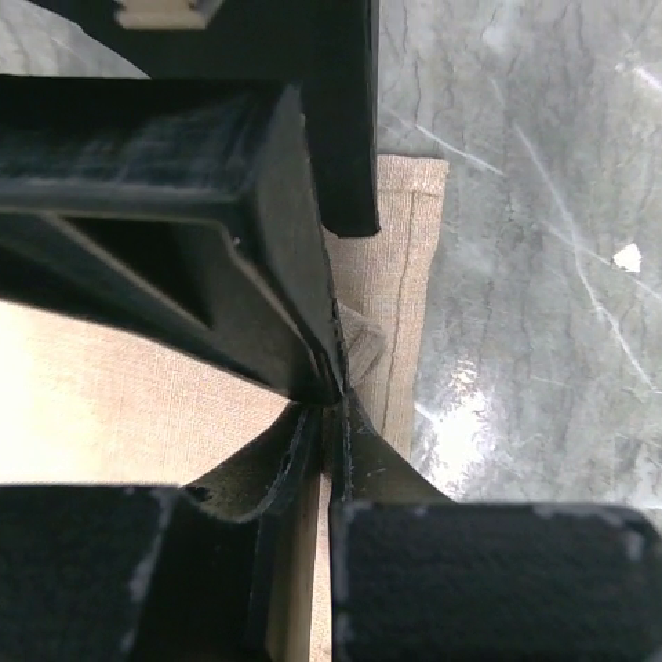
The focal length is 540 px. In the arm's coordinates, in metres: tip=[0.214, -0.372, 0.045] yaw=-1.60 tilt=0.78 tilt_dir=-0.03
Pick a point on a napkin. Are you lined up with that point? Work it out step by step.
Napkin: pixel (50, 400)
Where the gripper would land if lowered straight down: (335, 379)
Gap right in the image ≈ -0.096 m
Gap up in the image ≈ -0.008 m
Image right, in the arm's axes = (cos(yaw), sin(yaw)) = (cos(-1.60), sin(-1.60)) = (-0.029, -1.000)
Image up, in the arm's axes = (-sin(yaw), cos(yaw)) = (1.000, -0.029)
Move = gap right · image right + gap up · image up = -0.096 · (-0.029, -1.000) + (-0.008) · (1.000, -0.029) = (-0.005, 0.096) m
New position = tip + move = (0.214, -0.372) + (-0.005, 0.096) = (0.209, -0.276) m
Length of the move = √((-0.005)² + 0.096²) = 0.096 m
Lined up (within 0.02 m)? 0.096 ≥ 0.02, so no
